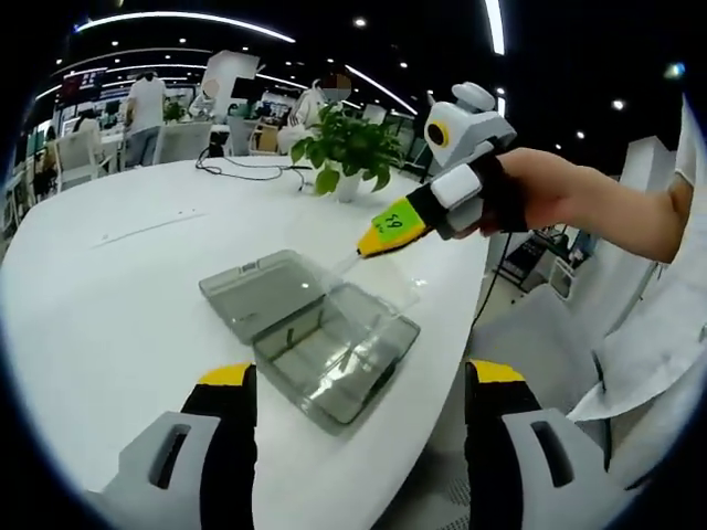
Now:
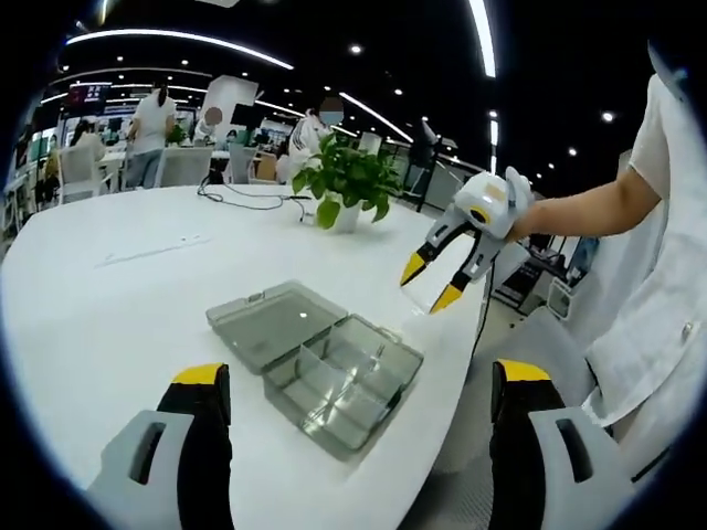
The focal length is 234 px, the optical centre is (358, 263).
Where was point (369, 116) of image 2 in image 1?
[373, 88]
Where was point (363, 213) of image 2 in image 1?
[364, 183]
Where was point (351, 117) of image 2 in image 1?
[356, 89]
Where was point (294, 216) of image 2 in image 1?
[293, 186]
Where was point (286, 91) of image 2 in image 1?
[288, 63]
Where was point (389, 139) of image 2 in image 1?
[393, 111]
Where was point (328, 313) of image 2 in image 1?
[323, 281]
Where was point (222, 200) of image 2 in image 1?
[221, 172]
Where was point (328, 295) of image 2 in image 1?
[325, 264]
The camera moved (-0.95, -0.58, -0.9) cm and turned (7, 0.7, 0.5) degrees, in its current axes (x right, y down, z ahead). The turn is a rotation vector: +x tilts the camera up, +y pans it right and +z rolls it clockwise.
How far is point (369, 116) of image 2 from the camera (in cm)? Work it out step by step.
Same point in image 1: (373, 88)
Lens distortion: too large to triangulate
Depth by eye ≈ 470.6 cm
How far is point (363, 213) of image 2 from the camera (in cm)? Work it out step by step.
Same point in image 1: (364, 183)
Lens distortion: small
Corrected for the turn = (364, 183) rotated by (-7, -0.7, -0.5) degrees = (360, 214)
Shift in x = 360 − 363 = -3 px, too small to triangulate
Depth by eye ≈ 115.8 cm
